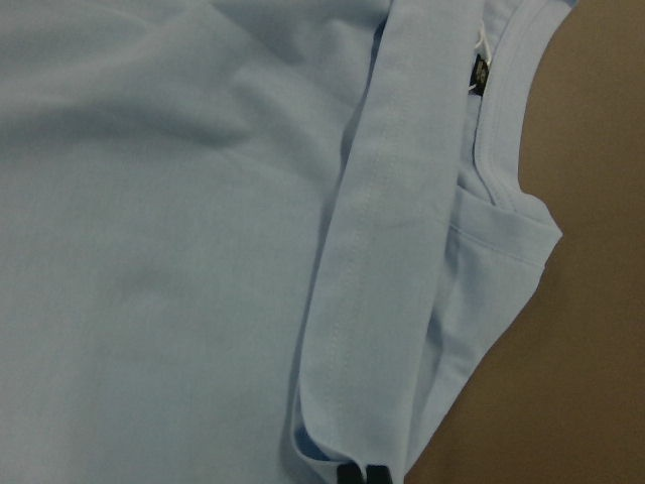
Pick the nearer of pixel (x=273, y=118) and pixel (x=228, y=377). pixel (x=228, y=377)
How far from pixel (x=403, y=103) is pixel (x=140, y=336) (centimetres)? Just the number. 15.2
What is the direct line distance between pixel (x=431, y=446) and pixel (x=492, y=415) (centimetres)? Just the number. 3.0
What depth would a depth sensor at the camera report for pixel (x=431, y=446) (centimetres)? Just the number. 18.6
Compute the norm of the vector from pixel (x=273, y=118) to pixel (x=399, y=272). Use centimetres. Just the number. 8.7
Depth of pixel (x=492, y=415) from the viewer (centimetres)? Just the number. 19.5
